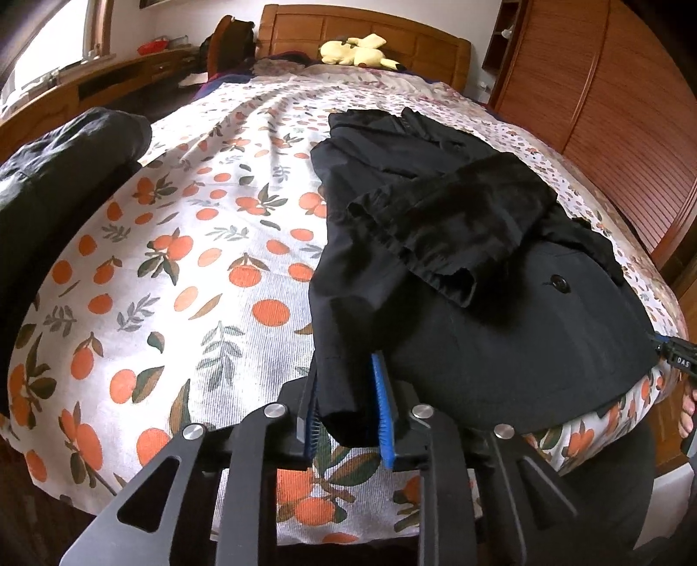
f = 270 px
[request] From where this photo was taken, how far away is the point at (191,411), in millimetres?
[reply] That's 102 millimetres.
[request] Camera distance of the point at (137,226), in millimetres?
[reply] The point at (137,226) sits about 192 millimetres away.
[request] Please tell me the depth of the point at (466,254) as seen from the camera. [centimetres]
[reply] Around 17.5 centimetres.
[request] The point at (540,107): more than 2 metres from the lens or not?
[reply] No
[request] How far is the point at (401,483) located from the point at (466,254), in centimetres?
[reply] They're about 15.1 centimetres apart.
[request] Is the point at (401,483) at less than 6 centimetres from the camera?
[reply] No
